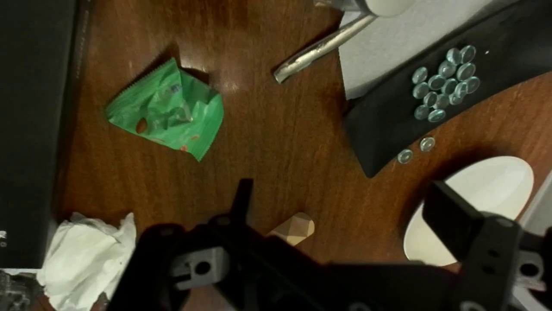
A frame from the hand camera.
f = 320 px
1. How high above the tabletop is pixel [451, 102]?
0.6 inches
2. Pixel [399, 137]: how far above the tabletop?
0.7 inches
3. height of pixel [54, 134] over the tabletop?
2.6 inches
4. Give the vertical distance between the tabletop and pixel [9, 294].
1.8 inches
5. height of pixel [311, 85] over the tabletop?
0.0 inches
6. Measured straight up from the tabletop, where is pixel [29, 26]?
2.5 inches
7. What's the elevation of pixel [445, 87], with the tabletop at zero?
0.7 inches
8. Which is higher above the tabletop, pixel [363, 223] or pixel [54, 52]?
pixel [54, 52]
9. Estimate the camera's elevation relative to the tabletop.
11.4 inches
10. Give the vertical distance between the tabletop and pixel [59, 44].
2.6 inches
